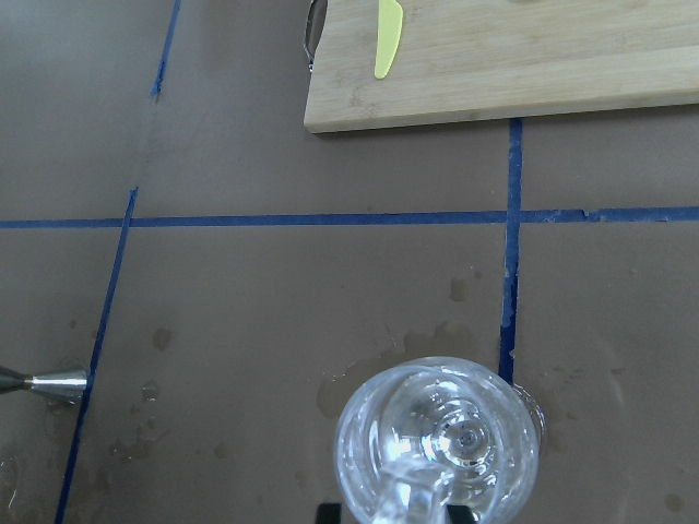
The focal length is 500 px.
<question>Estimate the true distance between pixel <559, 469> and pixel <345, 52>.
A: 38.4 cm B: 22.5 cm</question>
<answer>A</answer>
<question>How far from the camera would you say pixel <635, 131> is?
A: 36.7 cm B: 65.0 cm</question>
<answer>A</answer>
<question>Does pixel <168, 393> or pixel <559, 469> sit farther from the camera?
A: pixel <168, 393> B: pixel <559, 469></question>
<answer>A</answer>
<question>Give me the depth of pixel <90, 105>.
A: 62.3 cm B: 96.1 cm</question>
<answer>A</answer>
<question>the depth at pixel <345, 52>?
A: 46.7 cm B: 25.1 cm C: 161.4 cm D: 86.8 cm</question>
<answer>A</answer>
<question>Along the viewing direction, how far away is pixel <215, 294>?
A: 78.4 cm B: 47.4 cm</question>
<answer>B</answer>
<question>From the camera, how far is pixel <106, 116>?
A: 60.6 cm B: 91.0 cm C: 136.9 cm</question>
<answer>A</answer>
